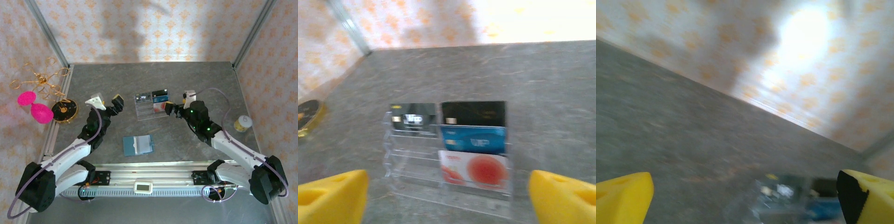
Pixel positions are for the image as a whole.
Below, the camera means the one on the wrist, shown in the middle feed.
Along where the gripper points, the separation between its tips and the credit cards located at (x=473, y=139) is 13 cm.
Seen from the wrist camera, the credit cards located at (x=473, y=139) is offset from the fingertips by 3 cm right.
